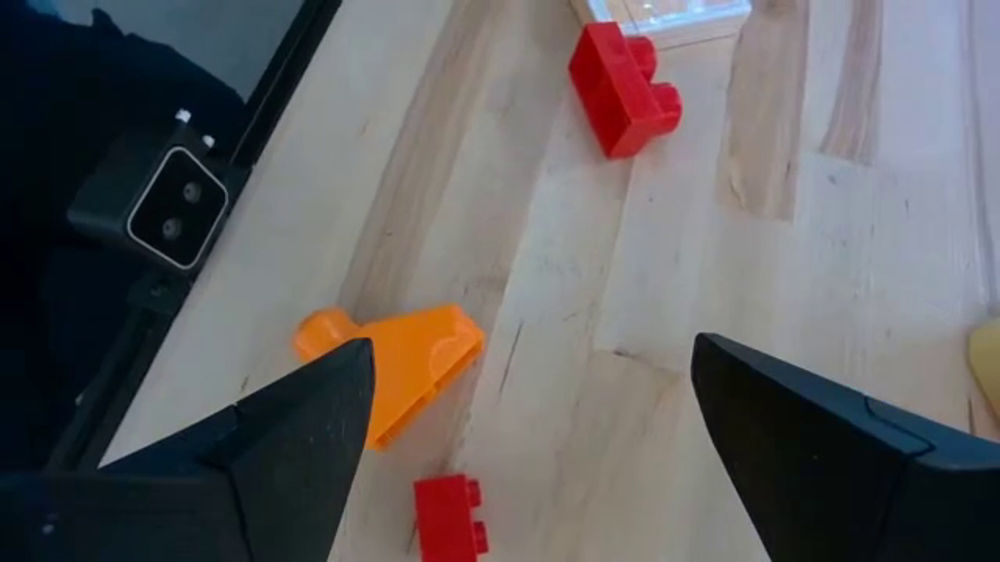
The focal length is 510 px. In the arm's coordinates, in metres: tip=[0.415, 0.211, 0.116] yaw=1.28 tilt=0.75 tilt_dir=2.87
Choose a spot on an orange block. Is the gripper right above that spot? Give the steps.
Orange block: pixel (397, 367)
Where the gripper would land: (526, 427)
Gap right in the image ~ -0.051 m
Gap up in the image ~ 0.019 m
Image right, in the arm's axes = (cos(yaw), sin(yaw)) = (cos(1.28), sin(1.28)) = (0.287, 0.958)
Image up, in the arm's axes = (-sin(yaw), cos(yaw)) = (-0.958, 0.287)
Move = gap right * image right + gap up * image up = -0.051 * (0.287, 0.958) + 0.019 * (-0.958, 0.287) = (-0.033, -0.043) m
Target = tip + move = (0.415, 0.211) + (-0.033, -0.043) = (0.382, 0.168) m
Distance to move = sqrt((-0.033)**2 + (-0.043)**2) = 0.054 m
Lined up (within 0.02 m)? 0.054 >= 0.02, so no
